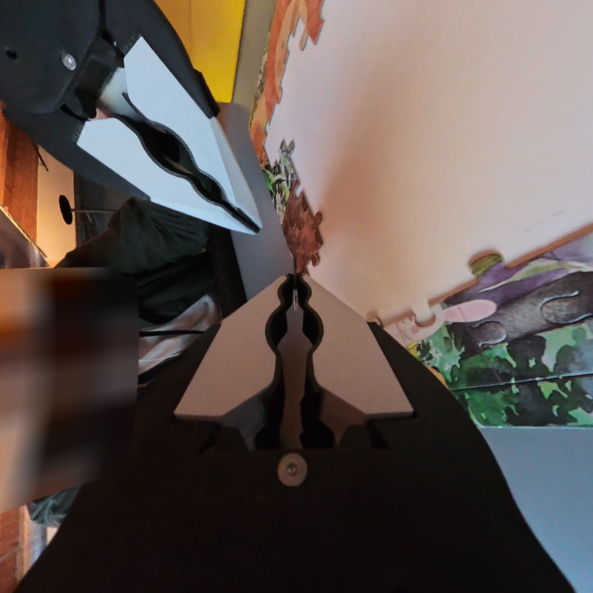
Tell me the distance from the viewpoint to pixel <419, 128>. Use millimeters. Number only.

103

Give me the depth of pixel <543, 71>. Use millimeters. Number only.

69

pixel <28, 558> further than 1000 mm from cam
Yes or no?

yes

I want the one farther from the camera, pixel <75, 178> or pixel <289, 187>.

pixel <75, 178>

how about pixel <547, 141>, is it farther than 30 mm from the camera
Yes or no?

yes

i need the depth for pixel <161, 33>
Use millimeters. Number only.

114

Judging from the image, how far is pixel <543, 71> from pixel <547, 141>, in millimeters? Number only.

19

